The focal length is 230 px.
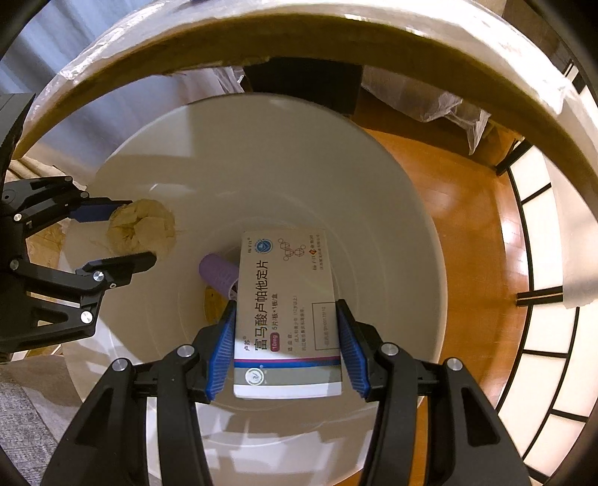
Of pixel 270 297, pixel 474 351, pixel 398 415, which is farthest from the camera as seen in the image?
pixel 474 351

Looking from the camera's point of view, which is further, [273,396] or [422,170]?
[422,170]

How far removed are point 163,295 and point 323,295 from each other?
16.4cm

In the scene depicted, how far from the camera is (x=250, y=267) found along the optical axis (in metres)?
0.124

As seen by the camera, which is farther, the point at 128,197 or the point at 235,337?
the point at 128,197

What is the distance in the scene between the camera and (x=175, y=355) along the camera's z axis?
71 millimetres

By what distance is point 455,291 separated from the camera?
0.578 meters

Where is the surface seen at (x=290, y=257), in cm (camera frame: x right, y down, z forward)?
(0.1, 0.3, 12.7)

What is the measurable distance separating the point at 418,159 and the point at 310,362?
824 mm

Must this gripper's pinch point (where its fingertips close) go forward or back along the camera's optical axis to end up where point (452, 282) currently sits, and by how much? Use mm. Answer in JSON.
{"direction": "forward", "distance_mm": 456}

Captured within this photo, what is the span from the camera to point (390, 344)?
76 millimetres

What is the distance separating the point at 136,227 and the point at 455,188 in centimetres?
89.3

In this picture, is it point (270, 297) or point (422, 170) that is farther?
point (422, 170)

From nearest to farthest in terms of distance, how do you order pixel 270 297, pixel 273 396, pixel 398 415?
pixel 398 415 → pixel 273 396 → pixel 270 297

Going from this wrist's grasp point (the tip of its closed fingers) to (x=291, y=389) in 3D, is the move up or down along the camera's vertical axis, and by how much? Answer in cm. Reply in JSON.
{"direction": "down", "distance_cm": 2.7}

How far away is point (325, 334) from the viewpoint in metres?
0.106

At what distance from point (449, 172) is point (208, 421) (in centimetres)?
93.6

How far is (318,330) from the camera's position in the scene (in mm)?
107

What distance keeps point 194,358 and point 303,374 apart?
0.168 ft

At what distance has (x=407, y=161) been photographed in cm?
67.6

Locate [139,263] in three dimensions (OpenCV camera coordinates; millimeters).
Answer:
(-91, 7, 121)

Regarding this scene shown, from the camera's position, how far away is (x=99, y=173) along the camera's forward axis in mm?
121

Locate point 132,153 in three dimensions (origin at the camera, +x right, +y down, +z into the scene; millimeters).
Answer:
(-116, -74, 132)

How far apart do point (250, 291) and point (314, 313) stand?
35 millimetres

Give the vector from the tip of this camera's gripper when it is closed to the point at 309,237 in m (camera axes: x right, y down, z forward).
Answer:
(0.011, -0.045, 0.005)

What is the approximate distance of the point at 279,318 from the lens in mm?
109

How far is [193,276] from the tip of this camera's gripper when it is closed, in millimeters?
126
